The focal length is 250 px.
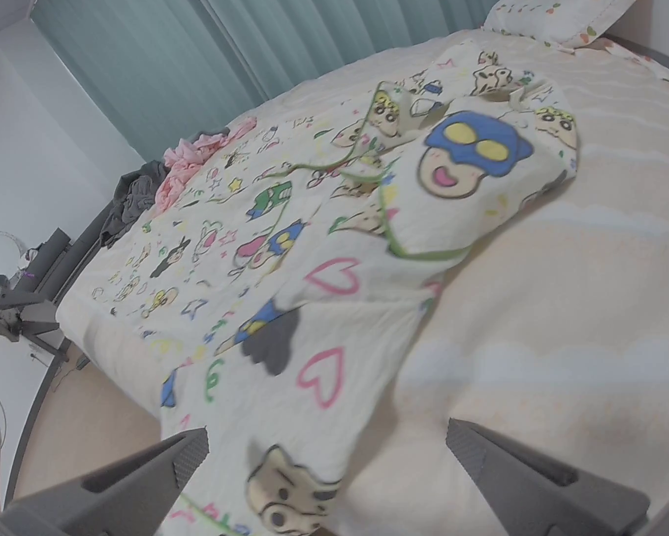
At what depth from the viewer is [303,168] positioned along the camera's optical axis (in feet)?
0.82

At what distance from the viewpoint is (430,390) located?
0.267 feet

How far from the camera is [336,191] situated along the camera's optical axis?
175 millimetres

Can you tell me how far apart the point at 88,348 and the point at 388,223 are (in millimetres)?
476

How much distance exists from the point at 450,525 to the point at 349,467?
0.04 metres

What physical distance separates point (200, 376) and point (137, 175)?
0.96 m

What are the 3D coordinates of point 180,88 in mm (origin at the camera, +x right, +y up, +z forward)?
(-1131, 1403, 1553)

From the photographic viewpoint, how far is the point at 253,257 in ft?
0.62

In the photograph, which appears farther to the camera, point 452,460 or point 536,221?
point 536,221

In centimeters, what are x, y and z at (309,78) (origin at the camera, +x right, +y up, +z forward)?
(-13.8, 118.7, 141.6)

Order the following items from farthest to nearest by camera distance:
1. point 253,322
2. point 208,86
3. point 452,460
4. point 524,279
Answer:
point 208,86 > point 253,322 > point 524,279 > point 452,460

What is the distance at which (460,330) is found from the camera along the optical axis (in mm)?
90

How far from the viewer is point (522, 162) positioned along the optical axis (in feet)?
0.32

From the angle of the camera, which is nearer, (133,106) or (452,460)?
(452,460)

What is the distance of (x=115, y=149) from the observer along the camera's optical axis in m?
1.92

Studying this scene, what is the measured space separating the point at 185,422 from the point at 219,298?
0.09 metres

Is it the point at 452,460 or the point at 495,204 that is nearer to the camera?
the point at 452,460

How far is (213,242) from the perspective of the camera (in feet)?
0.79

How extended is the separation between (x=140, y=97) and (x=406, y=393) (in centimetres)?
270.7

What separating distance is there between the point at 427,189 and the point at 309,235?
3.04 inches

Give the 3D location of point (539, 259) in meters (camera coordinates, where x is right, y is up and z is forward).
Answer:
(0.089, 0.006, 0.094)

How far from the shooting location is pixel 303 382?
9.3 cm

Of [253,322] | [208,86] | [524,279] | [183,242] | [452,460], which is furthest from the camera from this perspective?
[208,86]
